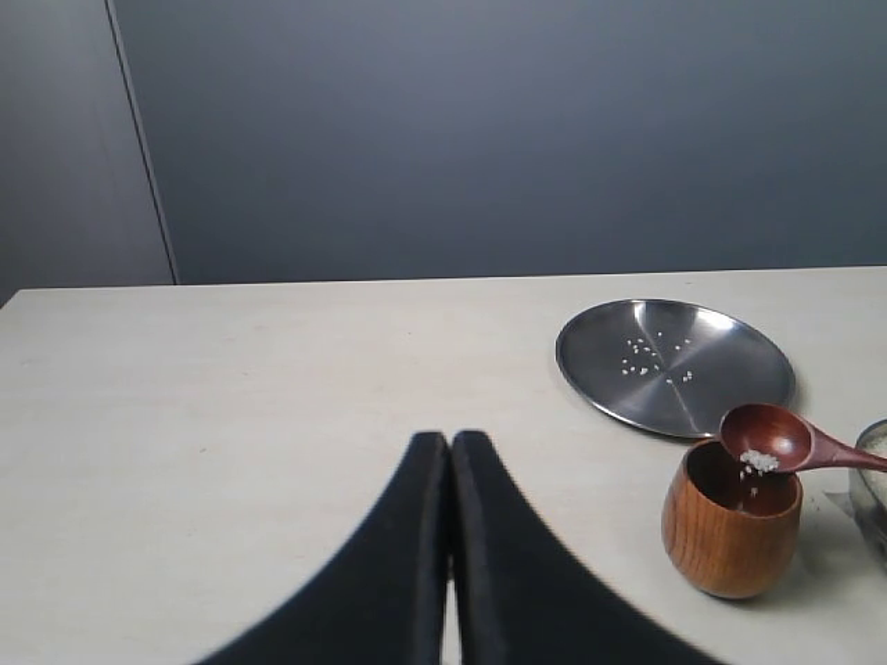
Prompt: How far does the camera sit from the spoon at (765, 428)?
[A] 834 millimetres
[B] 1637 millimetres
[C] 425 millimetres
[D] 217 millimetres
Response: C

Prompt: Would you say the spoon at (765, 428) is left or right of the gripper?
[A] left
[B] right
Response: B

